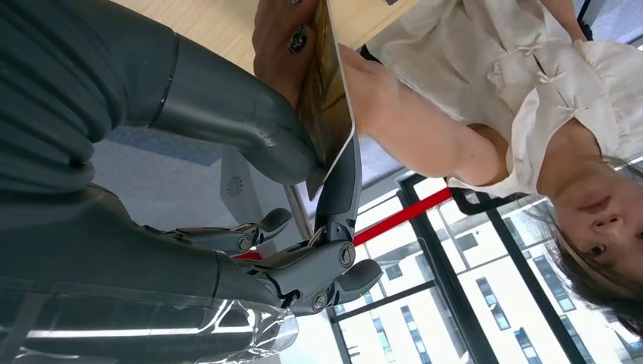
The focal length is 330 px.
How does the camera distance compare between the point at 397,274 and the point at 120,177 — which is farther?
the point at 397,274

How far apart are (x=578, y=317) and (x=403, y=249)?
63.82 inches

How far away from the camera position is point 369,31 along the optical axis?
0.556 meters

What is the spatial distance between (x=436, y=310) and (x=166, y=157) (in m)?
2.937

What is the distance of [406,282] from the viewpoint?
3610 mm

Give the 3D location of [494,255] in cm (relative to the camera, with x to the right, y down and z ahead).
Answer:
(172.2, 67.9, 320.3)

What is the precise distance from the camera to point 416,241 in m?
3.643

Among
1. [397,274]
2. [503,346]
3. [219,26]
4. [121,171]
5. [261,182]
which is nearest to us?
[219,26]

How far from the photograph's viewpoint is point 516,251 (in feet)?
10.191

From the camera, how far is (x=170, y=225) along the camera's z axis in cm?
277.1

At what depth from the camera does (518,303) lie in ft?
9.763

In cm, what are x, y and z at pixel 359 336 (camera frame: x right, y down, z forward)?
(44.6, 172.4, 373.9)

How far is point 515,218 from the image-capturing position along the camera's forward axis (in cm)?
321.1

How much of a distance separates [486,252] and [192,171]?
2.842 m

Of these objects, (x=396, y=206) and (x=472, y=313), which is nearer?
(x=472, y=313)

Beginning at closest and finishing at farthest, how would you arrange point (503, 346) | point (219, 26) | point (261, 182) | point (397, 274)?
point (219, 26), point (261, 182), point (503, 346), point (397, 274)

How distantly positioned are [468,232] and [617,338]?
1.368 meters

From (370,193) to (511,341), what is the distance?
6.344 feet

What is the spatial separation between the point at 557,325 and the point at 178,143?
3.335m

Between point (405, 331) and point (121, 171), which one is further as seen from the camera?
point (405, 331)

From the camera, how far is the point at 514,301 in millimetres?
2999

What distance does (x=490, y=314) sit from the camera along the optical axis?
3.069m

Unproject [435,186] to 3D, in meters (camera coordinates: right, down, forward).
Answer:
(1.332, -0.003, 3.766)
